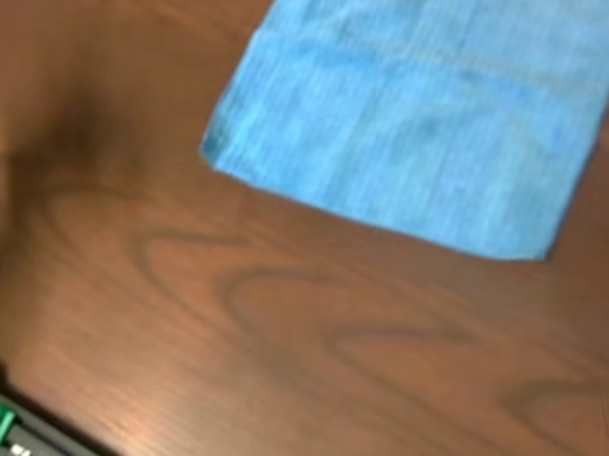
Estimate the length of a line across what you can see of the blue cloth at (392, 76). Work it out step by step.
Actual size ≈ 30.6 cm
Endpoints: (254, 38), (596, 134)
Apparent size = √((596 − 254)² + (134 − 38)²) = 355 px
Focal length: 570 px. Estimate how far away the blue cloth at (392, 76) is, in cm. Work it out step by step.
Distance from the camera = focal length × actual size ÷ apparent size = 570 × 30.6 ÷ 355 = 49.1 cm
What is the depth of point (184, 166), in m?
0.513
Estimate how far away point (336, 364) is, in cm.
43.2
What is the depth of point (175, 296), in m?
0.479
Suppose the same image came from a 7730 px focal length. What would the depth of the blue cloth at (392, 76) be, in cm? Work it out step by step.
Distance from the camera = focal length × actual size ÷ apparent size = 7730 × 30.6 ÷ 355 = 666.3 cm
